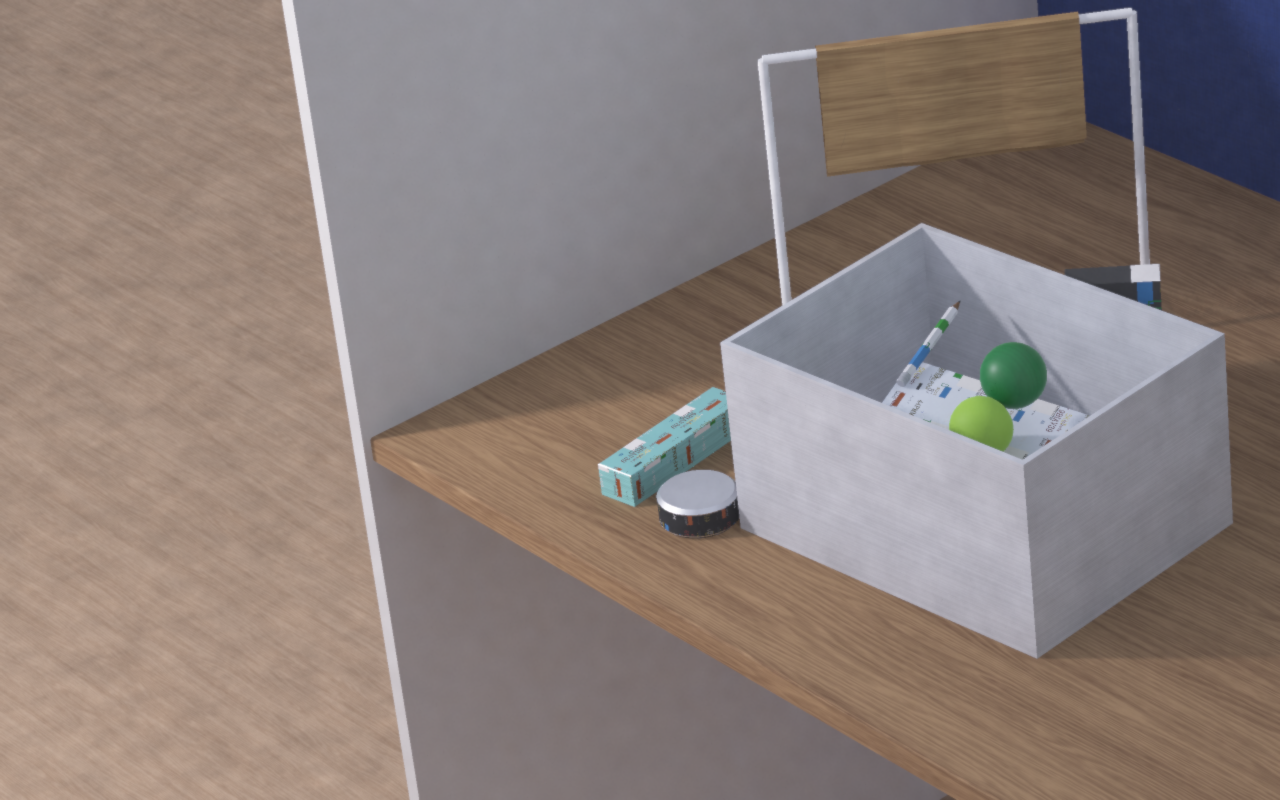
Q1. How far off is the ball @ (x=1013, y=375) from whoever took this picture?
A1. The ball @ (x=1013, y=375) sits about 4.4 meters away.

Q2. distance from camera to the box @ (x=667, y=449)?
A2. Around 4.6 meters.

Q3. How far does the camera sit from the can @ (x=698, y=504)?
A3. The camera is 4.6 meters from the can @ (x=698, y=504).

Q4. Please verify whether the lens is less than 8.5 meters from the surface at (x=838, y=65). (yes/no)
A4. Yes.

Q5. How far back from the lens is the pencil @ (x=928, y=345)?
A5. 4.5 meters.

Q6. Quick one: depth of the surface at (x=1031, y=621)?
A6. It's roughly 4.3 meters from the lens.

